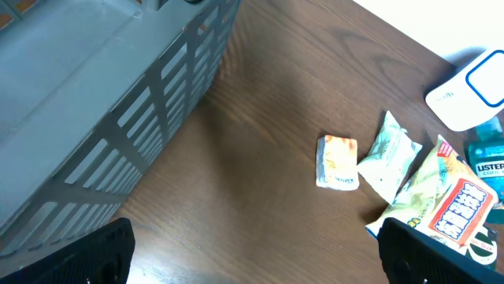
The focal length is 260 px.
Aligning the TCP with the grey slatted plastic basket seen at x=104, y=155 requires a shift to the left.
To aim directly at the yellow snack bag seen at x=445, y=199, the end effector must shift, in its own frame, down.
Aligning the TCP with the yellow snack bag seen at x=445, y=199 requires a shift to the right.
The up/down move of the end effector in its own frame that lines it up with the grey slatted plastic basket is 0.009 m up.
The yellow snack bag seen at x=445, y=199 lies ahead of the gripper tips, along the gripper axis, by 0.207 m.
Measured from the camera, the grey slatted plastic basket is 0.132 m away.
